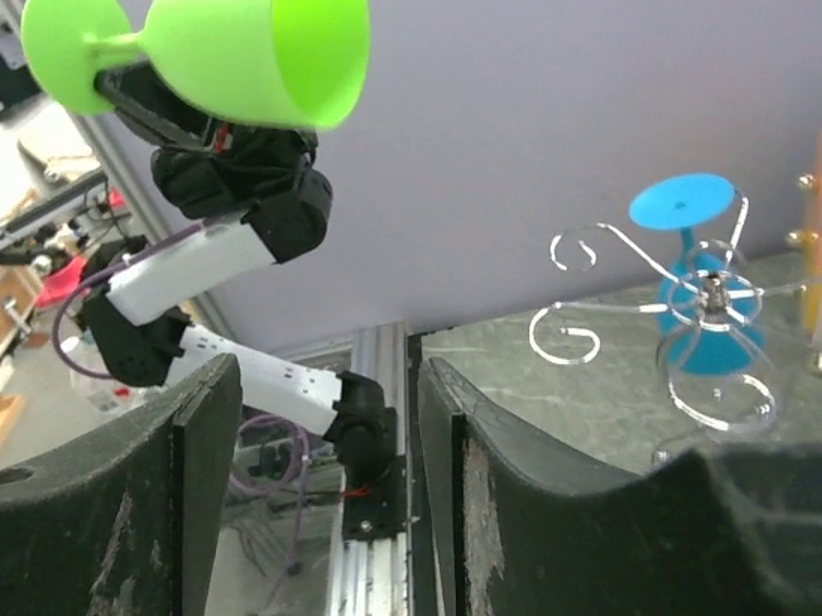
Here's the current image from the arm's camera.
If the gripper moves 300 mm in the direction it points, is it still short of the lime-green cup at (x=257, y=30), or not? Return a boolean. false
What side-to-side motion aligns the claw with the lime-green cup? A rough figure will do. 36 mm to the left
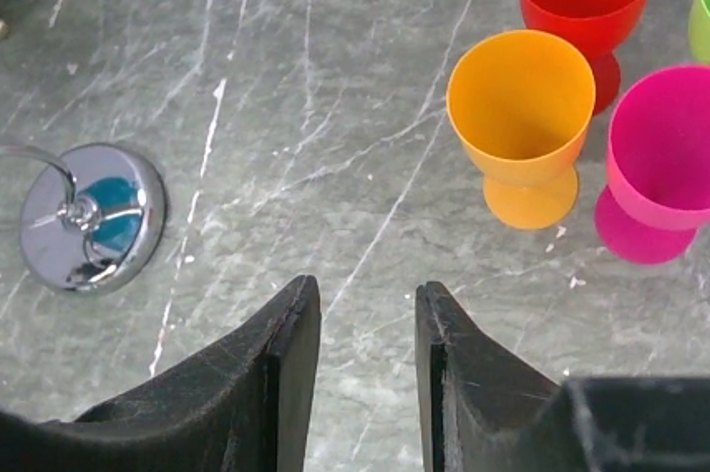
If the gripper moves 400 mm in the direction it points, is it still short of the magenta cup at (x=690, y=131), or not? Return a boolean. false
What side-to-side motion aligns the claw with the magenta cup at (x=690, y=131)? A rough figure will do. 184 mm to the right
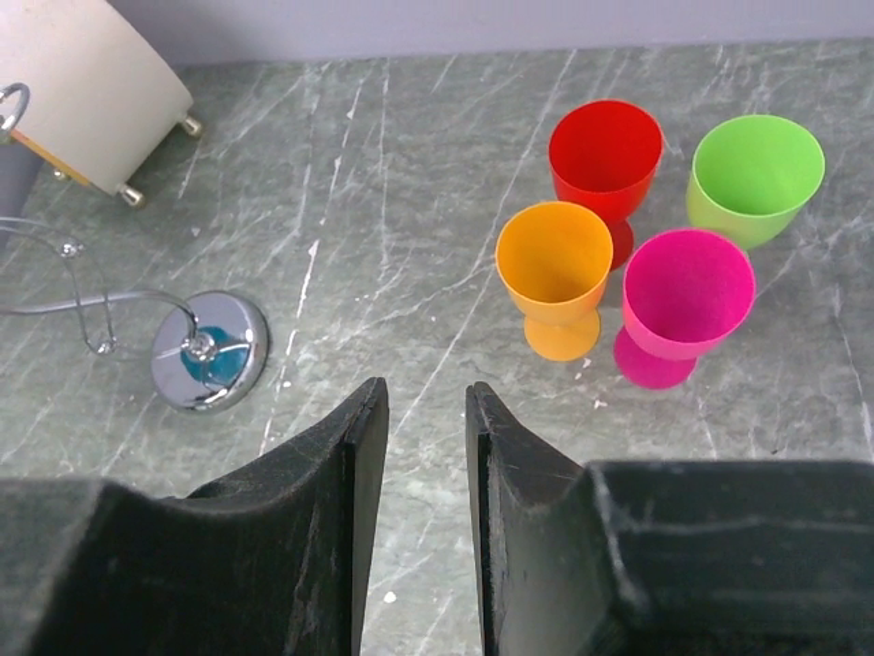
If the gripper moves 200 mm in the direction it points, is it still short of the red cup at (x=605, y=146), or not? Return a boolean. true
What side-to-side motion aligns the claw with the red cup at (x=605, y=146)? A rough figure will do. 135 mm to the right
